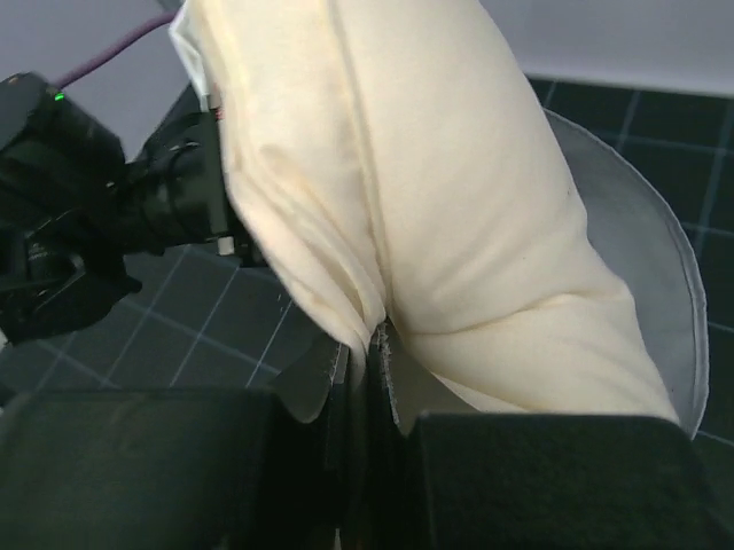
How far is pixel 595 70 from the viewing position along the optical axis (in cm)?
60.5

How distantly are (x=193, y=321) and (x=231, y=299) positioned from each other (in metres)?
0.063

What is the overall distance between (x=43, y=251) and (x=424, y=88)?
249mm

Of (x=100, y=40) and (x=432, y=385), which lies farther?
(x=100, y=40)

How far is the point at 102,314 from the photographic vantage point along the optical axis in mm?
299

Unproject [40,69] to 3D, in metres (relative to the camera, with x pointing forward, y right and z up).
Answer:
(0.683, -0.504, 0.315)

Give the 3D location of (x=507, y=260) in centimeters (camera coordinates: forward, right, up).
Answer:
(14.4, 4.4, 0.4)

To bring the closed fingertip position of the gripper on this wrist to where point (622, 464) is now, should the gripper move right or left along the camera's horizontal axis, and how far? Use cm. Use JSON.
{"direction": "right", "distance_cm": 2.0}

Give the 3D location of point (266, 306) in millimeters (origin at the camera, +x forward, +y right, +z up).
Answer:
(613, -139, -44)

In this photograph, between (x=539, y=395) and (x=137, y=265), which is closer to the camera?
(x=539, y=395)

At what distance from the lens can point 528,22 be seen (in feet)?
1.916

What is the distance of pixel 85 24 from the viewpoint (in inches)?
28.37

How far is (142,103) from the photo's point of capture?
2.755 ft

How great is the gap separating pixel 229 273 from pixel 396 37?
22.61 inches

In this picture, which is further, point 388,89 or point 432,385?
point 388,89

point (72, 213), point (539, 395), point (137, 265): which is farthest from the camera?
point (137, 265)

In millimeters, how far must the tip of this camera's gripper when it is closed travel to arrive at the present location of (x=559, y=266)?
71

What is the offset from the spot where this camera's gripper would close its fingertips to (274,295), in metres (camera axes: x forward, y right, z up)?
(0.469, -0.127, -0.010)

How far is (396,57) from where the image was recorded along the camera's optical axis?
0.126 metres

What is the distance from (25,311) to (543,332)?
0.293m

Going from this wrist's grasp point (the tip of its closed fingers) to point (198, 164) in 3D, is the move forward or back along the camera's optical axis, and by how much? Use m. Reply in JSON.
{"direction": "forward", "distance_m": 0.100}

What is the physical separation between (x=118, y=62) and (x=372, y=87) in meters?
0.852

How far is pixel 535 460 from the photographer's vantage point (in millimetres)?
31

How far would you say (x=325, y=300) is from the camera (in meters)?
0.114

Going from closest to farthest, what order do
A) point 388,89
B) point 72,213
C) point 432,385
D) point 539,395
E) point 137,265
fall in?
point 432,385 < point 388,89 < point 539,395 < point 72,213 < point 137,265

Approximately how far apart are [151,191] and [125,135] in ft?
2.251

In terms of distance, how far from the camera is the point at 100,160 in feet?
0.808
